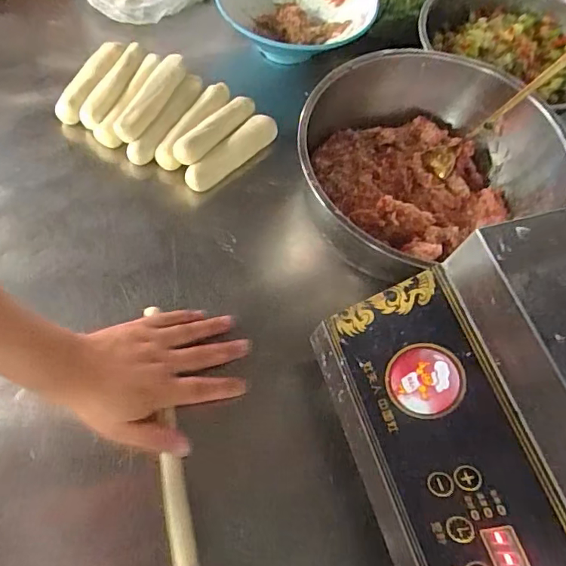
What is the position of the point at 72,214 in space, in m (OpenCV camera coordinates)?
(-0.249, -0.079, 0.514)

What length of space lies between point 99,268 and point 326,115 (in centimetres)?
32.8

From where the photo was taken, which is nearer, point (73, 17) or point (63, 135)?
point (63, 135)

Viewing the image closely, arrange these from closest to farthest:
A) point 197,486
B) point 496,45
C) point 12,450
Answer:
point 12,450 → point 197,486 → point 496,45

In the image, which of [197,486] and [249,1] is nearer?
[197,486]

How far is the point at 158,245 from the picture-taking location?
0.508 meters

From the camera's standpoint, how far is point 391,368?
37.4 cm

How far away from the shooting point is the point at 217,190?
0.560 m

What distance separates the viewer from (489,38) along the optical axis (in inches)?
26.78

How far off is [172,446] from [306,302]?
27.5 centimetres

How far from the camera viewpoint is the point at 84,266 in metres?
0.477

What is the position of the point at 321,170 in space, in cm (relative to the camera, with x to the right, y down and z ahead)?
(3.3, -12.0, 53.9)

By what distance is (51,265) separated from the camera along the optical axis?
1.533 ft

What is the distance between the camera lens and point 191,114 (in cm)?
56.8

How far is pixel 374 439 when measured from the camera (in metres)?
0.368

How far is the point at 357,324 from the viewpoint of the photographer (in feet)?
1.297

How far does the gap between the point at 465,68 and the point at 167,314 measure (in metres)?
0.406

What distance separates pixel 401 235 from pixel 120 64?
391 mm

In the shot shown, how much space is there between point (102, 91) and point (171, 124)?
9.2cm

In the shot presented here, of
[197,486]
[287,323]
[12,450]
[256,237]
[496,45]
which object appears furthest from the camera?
[496,45]

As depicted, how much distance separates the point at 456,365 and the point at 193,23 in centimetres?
57.2

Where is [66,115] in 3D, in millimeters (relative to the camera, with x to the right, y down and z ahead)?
(-266, -202, 543)

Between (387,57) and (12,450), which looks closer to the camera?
(12,450)
